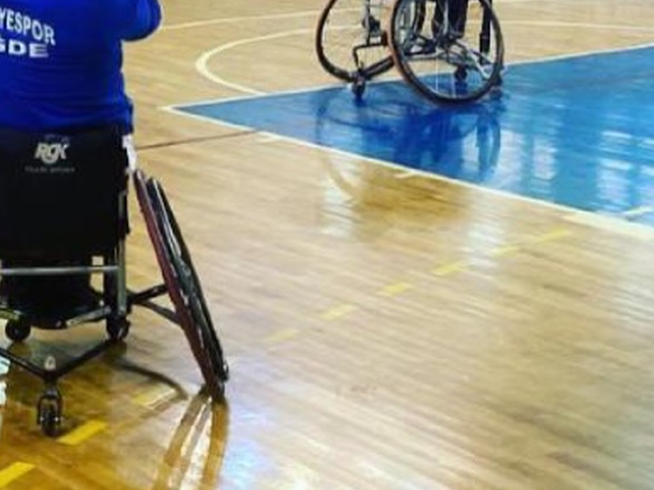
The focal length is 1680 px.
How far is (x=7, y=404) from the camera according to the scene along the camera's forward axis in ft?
13.9

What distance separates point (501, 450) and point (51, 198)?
1.21 metres

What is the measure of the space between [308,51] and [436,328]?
5117mm

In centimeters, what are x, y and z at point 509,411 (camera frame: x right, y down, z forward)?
(45, 41, 420)

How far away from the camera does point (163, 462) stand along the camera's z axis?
12.7 feet

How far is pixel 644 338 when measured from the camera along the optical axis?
4.76 metres

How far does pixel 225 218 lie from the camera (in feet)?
19.5

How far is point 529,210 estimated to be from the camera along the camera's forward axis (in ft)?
20.1

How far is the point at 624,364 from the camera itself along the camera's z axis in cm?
456

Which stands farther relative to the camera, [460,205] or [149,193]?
[460,205]

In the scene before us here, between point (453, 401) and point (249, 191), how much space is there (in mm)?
2250

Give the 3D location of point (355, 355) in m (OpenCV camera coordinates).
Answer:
(0.08, 0.30, 4.60)

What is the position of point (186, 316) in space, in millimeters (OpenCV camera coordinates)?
(-347, 176, 4151)

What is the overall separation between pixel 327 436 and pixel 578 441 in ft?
1.95

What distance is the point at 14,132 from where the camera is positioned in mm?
3965

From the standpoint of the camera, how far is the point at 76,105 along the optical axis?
4001 millimetres

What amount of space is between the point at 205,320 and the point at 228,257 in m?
1.32

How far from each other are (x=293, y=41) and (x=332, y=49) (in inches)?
21.9

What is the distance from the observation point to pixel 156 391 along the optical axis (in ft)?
14.2
